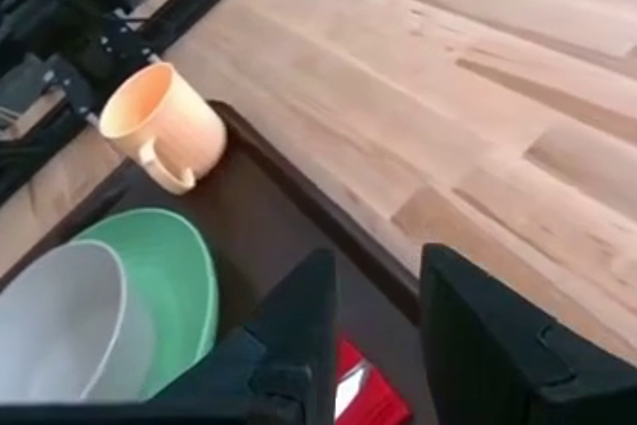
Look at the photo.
- Say whether the arm needs to shift left or right to align with the pale handle. Format: JSON
- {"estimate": "left"}
- Say whether the red napkin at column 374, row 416 is less than 20 cm from the pincer tips. Format: JSON
- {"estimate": false}
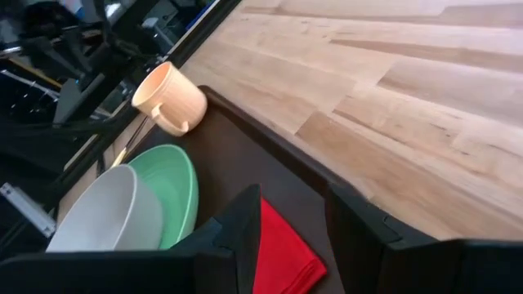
- Say whether the arm needs to shift left or right to align with the cup at column 169, row 99. Format: JSON
- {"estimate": "left"}
- Say whether the pale yellow handle at column 176, row 131 is less than 20 cm from the pincer tips. Format: JSON
- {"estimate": false}
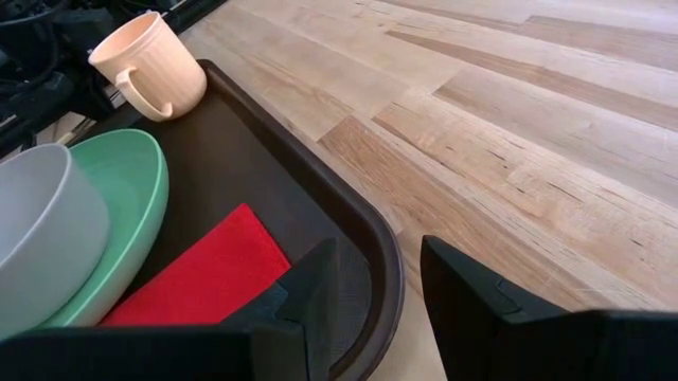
- Say whether the arm needs to shift left or right to align with the pale yellow handle. Format: JSON
- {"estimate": "left"}
- Say whether the cup at column 142, row 57 is less than 20 cm from the pincer tips. Format: JSON
- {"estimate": false}
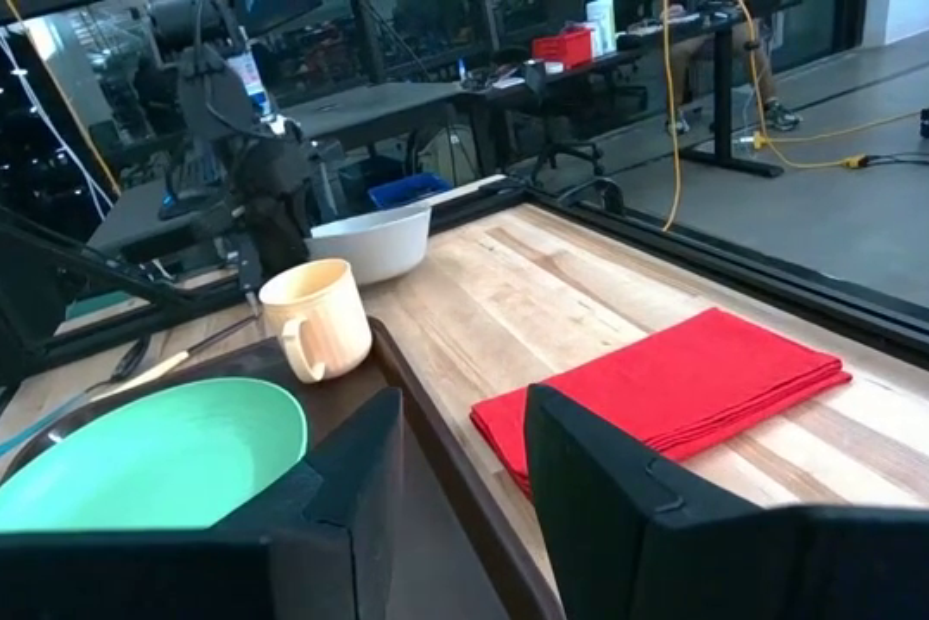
- Say whether the arm needs to shift left or right to align with the green plate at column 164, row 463. Format: JSON
- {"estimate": "left"}
- Say whether the tan mug is less than 69 cm from the pincer tips. Format: JSON
- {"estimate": true}
